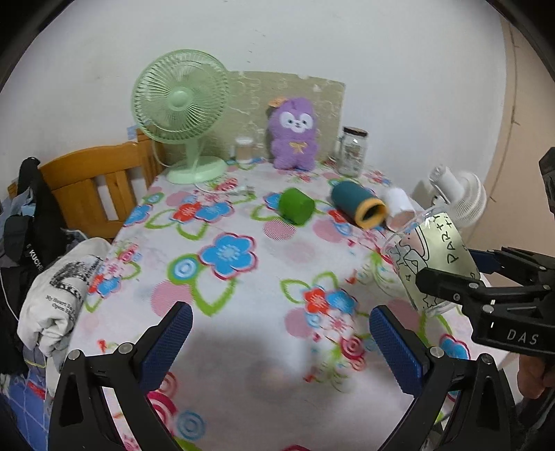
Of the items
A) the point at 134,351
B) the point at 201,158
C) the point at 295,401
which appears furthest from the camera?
the point at 201,158

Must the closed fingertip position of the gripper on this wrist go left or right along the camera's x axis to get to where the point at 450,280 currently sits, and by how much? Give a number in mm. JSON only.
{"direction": "right", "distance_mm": 110}

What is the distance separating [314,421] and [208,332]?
0.461ft

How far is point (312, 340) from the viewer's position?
8.16 inches

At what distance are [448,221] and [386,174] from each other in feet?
2.420

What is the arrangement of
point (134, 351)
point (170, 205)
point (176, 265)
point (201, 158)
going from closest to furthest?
point (134, 351) → point (176, 265) → point (170, 205) → point (201, 158)

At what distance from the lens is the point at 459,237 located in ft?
0.392

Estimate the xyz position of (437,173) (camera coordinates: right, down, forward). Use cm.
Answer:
(61.4, -26.5, 63.0)

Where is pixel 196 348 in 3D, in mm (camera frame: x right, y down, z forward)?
(-85, 109, 188)

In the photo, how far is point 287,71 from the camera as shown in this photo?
0.478 metres

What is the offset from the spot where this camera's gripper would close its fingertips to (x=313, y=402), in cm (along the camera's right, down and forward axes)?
(3.1, 11.3, 2.3)

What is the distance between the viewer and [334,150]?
661 millimetres

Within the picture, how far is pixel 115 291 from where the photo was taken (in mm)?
223

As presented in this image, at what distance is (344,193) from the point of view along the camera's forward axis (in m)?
0.389

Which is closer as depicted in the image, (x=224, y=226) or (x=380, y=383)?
(x=380, y=383)

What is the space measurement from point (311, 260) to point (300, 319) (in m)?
0.097

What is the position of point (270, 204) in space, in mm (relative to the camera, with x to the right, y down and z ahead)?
(-19, -75, 417)

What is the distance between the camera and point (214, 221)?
360 millimetres

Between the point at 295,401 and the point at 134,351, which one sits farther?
the point at 295,401

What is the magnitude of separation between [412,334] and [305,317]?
0.539 feet

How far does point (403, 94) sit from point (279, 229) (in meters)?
0.714

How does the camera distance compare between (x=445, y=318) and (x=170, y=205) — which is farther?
(x=170, y=205)

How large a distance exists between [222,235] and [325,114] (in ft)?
1.714

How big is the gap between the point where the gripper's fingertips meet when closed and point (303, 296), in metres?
0.130

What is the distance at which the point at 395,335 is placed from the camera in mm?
77

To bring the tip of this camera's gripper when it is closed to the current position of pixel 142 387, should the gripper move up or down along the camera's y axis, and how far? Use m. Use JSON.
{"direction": "down", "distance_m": 0.018}

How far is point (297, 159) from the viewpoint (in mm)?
555
